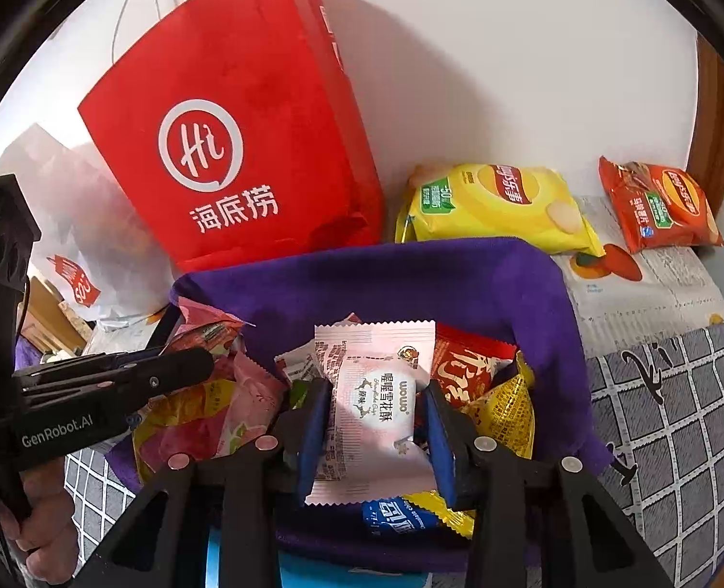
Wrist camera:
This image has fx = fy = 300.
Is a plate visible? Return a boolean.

False

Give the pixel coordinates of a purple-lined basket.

536,292

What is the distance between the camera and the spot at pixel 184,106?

Roughly 158 mm.

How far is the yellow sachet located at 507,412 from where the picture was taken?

Roughly 96 mm from the viewpoint.

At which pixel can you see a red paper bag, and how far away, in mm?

234,143, 184 mm

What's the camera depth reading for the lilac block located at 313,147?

This image doesn't seem to have a lilac block in it.

